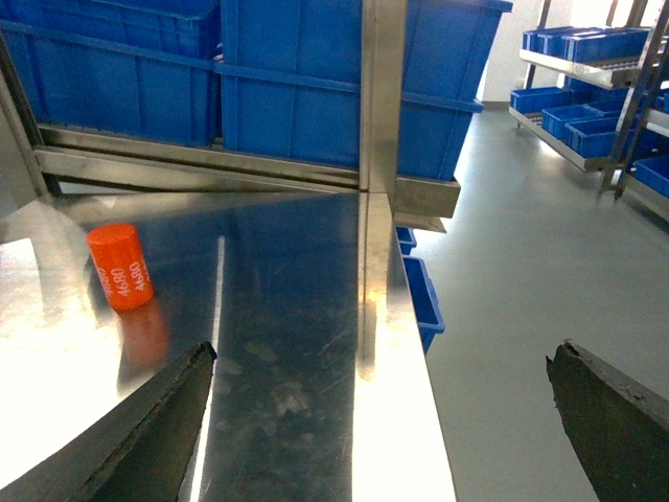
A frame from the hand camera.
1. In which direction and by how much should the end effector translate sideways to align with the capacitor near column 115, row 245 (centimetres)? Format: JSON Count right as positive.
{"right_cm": -23.7}
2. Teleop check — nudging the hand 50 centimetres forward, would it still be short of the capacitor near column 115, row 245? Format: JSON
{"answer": false}
